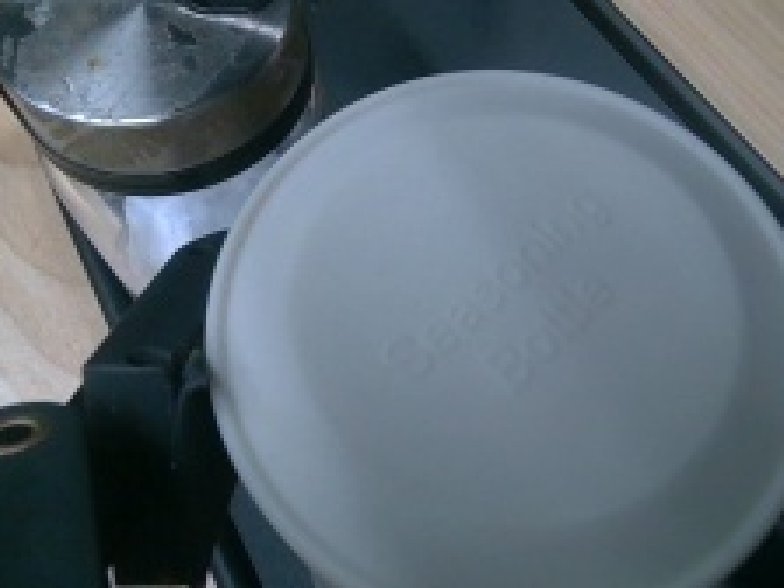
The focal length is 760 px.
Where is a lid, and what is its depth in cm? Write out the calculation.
Position in the image: (148, 54)
Endpoints: (9, 86), (297, 14)
Apparent span = √((297 − 9)² + (86 − 14)²) = 297 px
True span ≈ 4.9 cm
Distance from the camera = focal length × true span / apparent span = 760 × 4.9 / 297 = 12.5 cm
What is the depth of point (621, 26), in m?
0.270
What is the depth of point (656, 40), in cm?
28.9
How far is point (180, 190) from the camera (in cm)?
13.6
